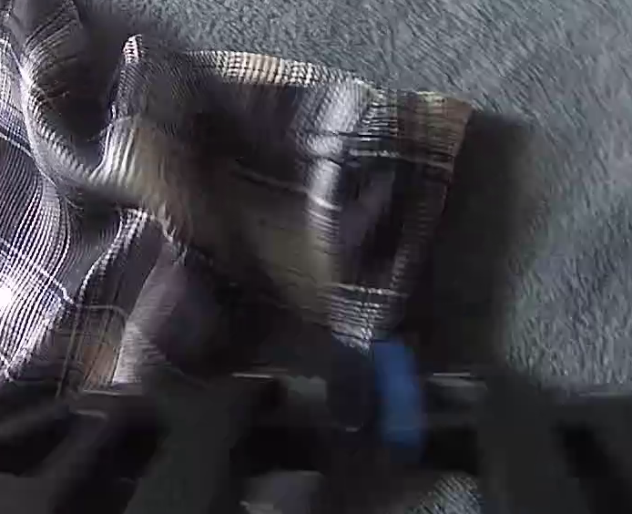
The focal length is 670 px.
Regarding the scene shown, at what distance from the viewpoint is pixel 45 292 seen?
161mm

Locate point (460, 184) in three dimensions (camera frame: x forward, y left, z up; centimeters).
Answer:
(14.9, -3.2, 1.6)

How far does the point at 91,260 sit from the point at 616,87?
12.8 cm

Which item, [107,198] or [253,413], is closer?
[253,413]

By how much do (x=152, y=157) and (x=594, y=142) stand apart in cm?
9.7

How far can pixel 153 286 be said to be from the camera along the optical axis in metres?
0.15

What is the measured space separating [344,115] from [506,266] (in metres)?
0.05

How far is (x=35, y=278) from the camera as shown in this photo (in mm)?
164

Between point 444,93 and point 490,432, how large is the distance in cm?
9.4

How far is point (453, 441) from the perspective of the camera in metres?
0.09

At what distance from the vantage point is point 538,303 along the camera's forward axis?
0.461 ft

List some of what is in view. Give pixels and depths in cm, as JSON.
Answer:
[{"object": "plaid shirt", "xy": [28, 210], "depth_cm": 16.8}]

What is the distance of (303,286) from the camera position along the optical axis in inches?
5.57

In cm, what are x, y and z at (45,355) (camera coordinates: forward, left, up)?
(15.9, 6.8, -2.5)

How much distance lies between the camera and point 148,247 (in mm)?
146

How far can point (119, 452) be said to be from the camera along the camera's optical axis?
0.08 metres
